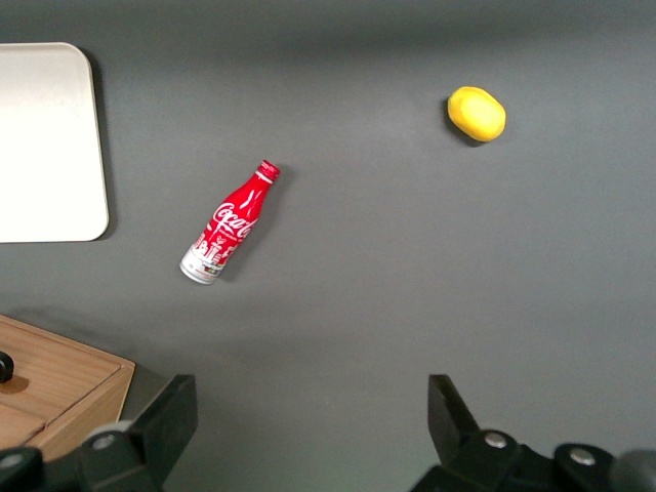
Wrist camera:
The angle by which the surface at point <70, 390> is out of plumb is 0°.
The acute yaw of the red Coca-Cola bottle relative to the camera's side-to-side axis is 53°.
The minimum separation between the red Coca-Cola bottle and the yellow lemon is 231 mm.
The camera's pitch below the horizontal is 80°.
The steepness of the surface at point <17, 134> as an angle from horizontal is 0°.
